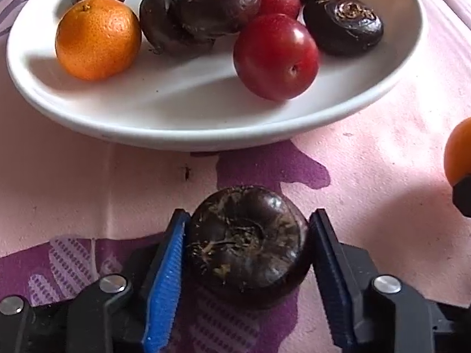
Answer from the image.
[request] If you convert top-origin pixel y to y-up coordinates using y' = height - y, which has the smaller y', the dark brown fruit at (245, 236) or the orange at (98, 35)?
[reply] The dark brown fruit.
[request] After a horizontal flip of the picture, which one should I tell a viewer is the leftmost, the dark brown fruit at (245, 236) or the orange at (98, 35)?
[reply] The dark brown fruit.
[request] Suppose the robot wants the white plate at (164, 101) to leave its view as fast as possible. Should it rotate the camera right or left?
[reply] Right.
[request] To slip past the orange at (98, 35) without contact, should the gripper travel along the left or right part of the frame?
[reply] Right.
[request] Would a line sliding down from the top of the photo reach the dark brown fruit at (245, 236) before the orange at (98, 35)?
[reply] No.
